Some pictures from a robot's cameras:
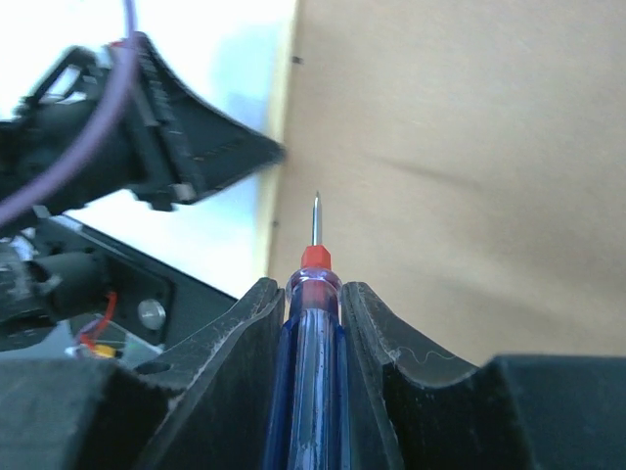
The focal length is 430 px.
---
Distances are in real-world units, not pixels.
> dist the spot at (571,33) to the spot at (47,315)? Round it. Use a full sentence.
The segment joining the spot at (571,33) and the spot at (47,315) has a length of 17 inches.
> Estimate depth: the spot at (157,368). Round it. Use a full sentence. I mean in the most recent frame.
The range from the camera to the spot at (157,368) is 3 inches.
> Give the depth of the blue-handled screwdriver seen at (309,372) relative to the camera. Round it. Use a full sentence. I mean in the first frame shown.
Seen from the camera, the blue-handled screwdriver seen at (309,372) lies at a depth of 4 inches.
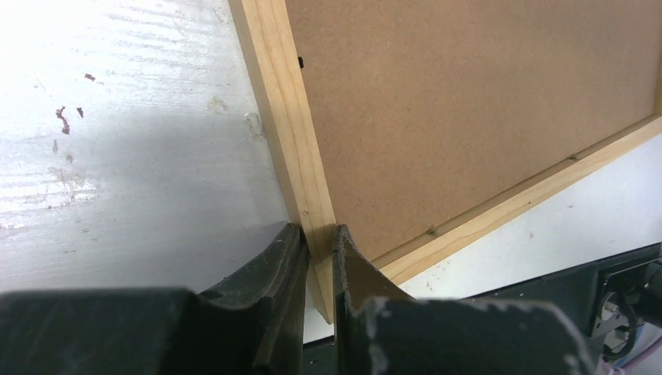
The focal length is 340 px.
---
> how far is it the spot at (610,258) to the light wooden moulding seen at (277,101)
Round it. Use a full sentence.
distance from the spot at (610,258) to the light wooden moulding seen at (277,101) is roughly 14 inches
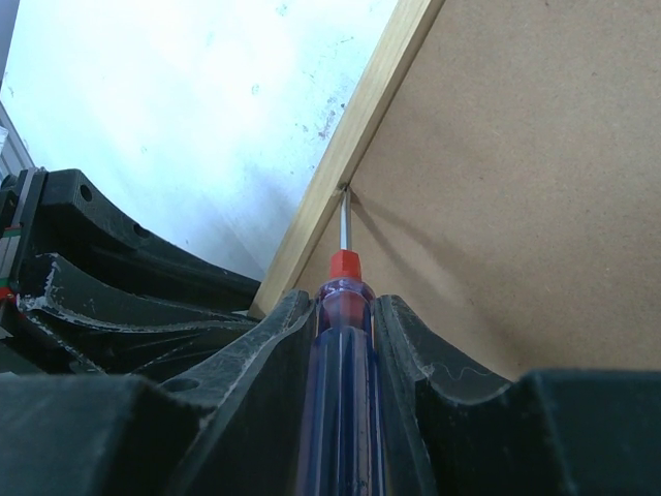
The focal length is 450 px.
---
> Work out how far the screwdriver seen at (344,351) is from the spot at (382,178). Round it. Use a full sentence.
The distance separating the screwdriver seen at (344,351) and the spot at (382,178) is roughly 5 inches.
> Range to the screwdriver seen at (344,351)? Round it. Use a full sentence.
The camera's distance to the screwdriver seen at (344,351) comes out to 5 inches.
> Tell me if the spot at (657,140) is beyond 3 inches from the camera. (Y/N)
Y
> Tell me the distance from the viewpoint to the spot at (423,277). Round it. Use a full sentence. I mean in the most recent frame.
The picture puts the spot at (423,277) at a depth of 8 inches.
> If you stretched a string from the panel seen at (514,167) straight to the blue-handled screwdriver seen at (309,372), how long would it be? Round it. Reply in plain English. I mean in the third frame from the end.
Straight-line distance, the panel seen at (514,167) to the blue-handled screwdriver seen at (309,372): 8 inches.
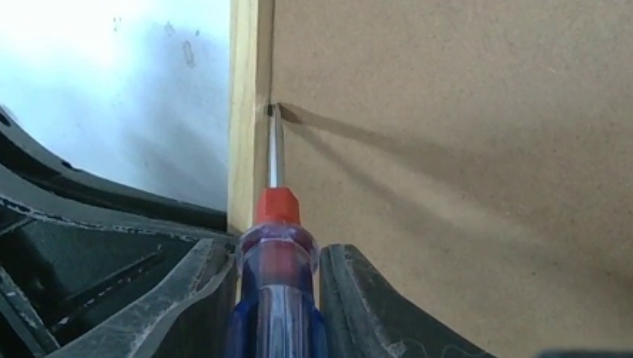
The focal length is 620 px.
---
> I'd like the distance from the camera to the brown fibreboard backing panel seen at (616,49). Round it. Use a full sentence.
From the viewpoint of this photo, the brown fibreboard backing panel seen at (616,49) is 6 inches away.
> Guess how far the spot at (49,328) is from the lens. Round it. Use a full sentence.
The camera is separated from the spot at (49,328) by 9 inches.
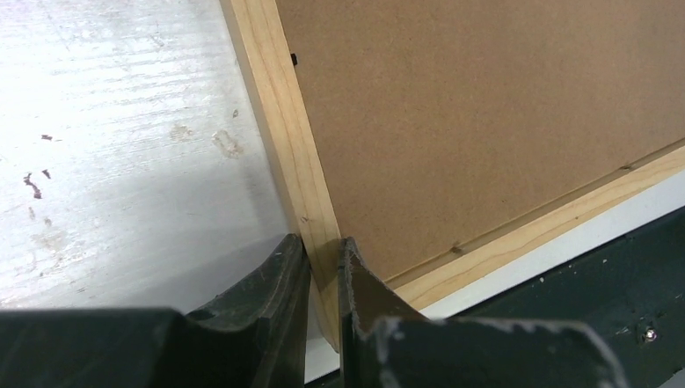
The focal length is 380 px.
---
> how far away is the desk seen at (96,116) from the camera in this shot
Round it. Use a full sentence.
The desk seen at (96,116) has a depth from the camera of 5 inches.
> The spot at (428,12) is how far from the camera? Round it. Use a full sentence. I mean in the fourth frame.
The distance from the camera to the spot at (428,12) is 7 inches.
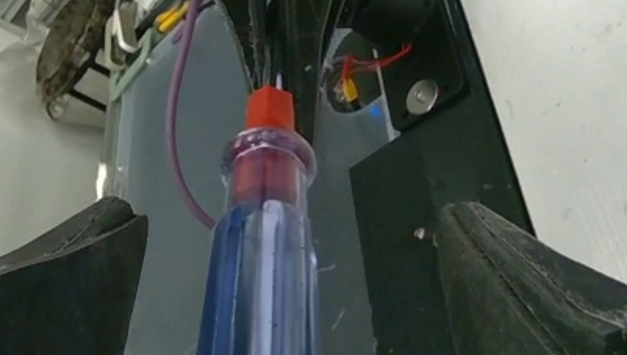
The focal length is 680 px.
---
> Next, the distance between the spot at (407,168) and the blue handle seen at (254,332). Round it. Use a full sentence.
From the spot at (407,168) to the blue handle seen at (254,332) it is 17 inches.
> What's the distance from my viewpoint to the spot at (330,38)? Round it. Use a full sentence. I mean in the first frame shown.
The camera is separated from the spot at (330,38) by 12 inches.
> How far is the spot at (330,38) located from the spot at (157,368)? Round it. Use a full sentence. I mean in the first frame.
The estimated distance from the spot at (157,368) to the spot at (330,38) is 11 inches.
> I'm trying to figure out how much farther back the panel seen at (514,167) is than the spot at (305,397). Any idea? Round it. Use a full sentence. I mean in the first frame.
The extra depth of the panel seen at (514,167) over the spot at (305,397) is 6 inches.
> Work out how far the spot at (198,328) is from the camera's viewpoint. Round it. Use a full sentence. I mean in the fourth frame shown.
By my estimate, the spot at (198,328) is 3 inches from the camera.
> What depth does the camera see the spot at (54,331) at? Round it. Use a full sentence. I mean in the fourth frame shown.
From where the picture was taken, the spot at (54,331) is about 9 inches away.
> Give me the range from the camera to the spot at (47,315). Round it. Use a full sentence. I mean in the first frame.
The distance from the camera to the spot at (47,315) is 14 inches.
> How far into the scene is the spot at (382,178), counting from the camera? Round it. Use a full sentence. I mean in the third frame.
Measured from the camera, the spot at (382,178) is 8 inches away.
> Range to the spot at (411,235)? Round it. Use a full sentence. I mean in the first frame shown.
Along the camera's viewing axis, the spot at (411,235) is 12 inches out.
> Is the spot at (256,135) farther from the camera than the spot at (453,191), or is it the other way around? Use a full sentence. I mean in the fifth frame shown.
Of the spot at (256,135) and the spot at (453,191), the camera is farther from the spot at (453,191).
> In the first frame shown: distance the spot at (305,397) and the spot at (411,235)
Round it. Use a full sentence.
The estimated distance from the spot at (411,235) to the spot at (305,397) is 8 inches.
